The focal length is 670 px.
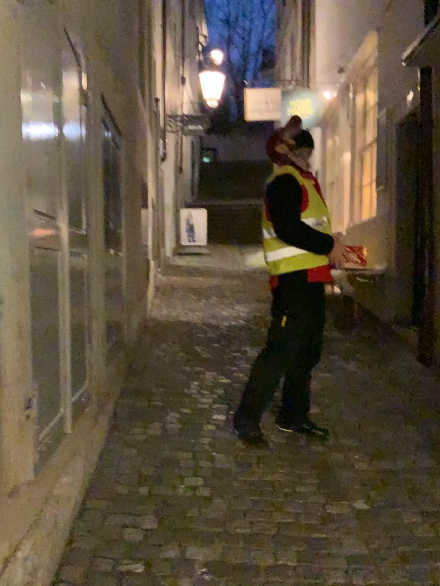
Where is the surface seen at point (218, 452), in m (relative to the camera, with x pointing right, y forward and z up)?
(-0.01, 3.37, -0.82)

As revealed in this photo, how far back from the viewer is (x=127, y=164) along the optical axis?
4458mm

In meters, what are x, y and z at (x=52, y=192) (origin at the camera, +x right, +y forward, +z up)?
(-0.58, 2.29, 0.35)

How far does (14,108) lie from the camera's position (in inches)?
71.3

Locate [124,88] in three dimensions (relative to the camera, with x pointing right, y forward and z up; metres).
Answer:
(-0.62, 4.31, 1.31)

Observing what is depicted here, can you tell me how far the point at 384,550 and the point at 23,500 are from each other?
137cm

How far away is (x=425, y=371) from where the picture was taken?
16.2 ft

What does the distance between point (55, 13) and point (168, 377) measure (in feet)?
9.32

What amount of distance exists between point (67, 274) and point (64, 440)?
2.03ft

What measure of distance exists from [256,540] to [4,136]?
1.71 meters

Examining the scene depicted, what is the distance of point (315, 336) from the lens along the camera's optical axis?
3.63 m

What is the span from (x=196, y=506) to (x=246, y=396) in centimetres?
95

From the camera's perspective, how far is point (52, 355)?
2318 millimetres

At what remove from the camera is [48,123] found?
2236 mm

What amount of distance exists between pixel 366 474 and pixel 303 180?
152 centimetres

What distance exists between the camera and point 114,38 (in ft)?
13.3

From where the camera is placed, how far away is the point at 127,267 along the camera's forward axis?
14.8 feet

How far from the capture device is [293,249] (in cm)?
348
